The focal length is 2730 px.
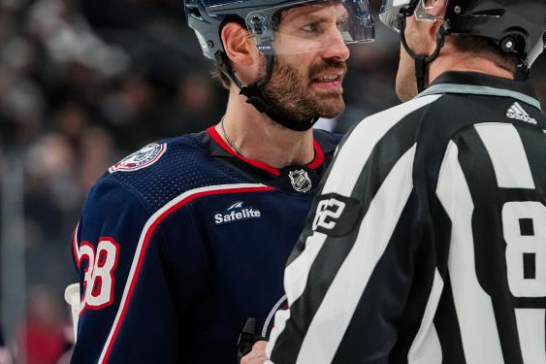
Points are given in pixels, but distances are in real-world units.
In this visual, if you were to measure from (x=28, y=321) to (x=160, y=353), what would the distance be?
974 cm

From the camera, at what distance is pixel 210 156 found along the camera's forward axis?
547 centimetres

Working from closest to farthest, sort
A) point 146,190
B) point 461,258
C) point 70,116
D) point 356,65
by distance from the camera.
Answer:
1. point 461,258
2. point 146,190
3. point 70,116
4. point 356,65

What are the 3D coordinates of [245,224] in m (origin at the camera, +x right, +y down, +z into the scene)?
(-0.05, 0.08, 5.25)

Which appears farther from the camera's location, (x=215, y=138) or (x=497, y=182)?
(x=215, y=138)

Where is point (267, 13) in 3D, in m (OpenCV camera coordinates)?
(-0.01, -0.33, 5.38)

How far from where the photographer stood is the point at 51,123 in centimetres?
1900

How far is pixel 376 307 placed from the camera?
4.30m

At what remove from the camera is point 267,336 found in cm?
505

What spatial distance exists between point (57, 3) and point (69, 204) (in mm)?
6818

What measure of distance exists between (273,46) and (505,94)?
2.77ft

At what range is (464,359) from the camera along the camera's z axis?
14.5 ft

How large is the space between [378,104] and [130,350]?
15.9 metres

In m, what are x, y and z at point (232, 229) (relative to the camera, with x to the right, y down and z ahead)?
(-0.08, 0.09, 5.22)

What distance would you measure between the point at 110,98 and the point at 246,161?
14600 mm

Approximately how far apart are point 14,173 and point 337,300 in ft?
35.7

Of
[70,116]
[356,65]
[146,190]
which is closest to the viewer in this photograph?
[146,190]

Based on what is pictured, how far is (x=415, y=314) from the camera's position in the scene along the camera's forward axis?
4435mm

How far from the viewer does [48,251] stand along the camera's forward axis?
48.6ft

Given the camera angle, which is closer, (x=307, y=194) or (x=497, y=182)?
(x=497, y=182)

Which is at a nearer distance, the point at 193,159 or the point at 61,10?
the point at 193,159

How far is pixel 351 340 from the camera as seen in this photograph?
430 centimetres

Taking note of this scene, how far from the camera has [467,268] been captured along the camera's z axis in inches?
174
